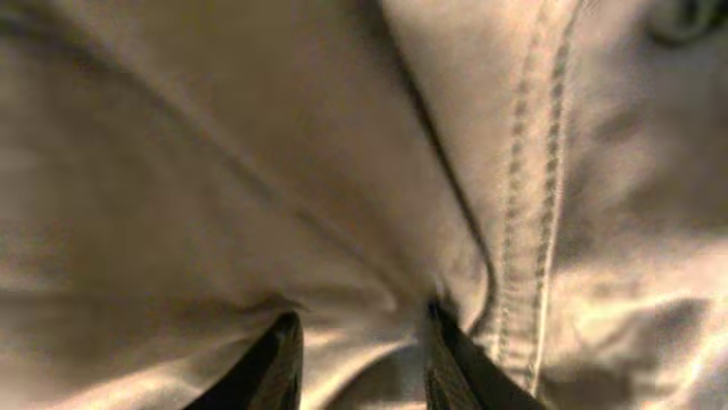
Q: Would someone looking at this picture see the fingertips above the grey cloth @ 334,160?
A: No.
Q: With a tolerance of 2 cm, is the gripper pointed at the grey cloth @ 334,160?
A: No.
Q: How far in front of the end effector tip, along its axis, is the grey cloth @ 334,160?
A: 9 mm.
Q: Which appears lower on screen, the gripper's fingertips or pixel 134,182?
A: The gripper's fingertips.
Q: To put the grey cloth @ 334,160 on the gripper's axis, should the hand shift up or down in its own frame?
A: Up.
